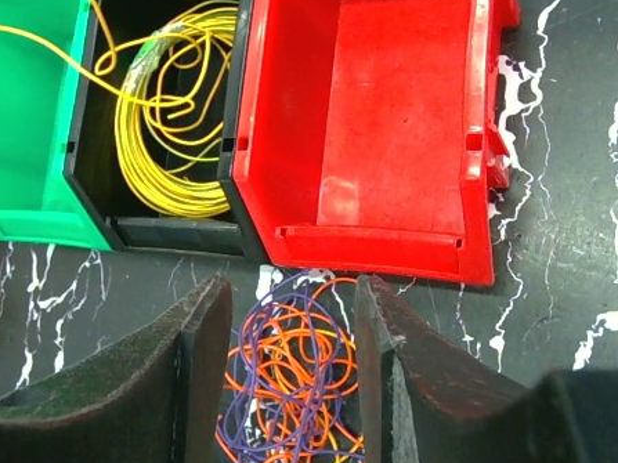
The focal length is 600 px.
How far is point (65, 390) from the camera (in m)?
0.076
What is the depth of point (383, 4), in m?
0.357
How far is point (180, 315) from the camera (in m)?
0.113
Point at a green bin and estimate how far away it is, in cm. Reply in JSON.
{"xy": [7, 133], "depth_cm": 43.1}
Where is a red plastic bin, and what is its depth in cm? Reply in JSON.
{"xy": [369, 151], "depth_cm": 34.8}
